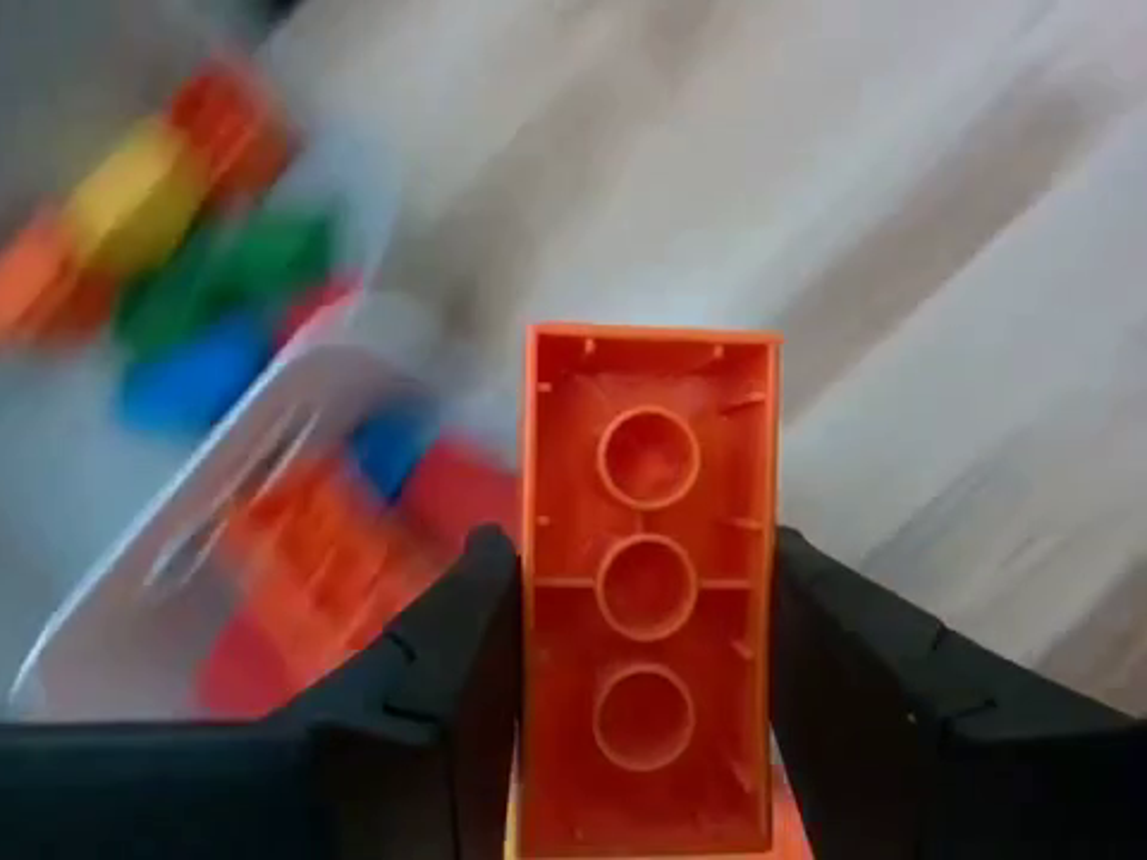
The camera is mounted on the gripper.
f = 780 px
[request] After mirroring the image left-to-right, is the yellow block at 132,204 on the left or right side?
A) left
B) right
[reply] B) right
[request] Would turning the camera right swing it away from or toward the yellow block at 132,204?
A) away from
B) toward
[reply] A) away from
